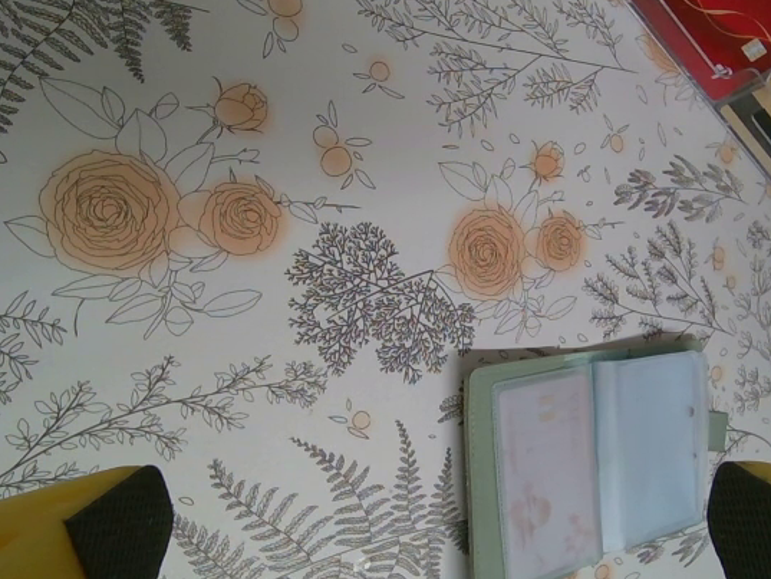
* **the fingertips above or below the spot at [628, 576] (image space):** above
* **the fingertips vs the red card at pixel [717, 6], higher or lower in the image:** lower
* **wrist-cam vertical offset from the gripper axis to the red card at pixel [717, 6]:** up 77 millimetres
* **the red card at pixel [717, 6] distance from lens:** 280 millimetres
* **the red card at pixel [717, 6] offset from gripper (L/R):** right 144 millimetres
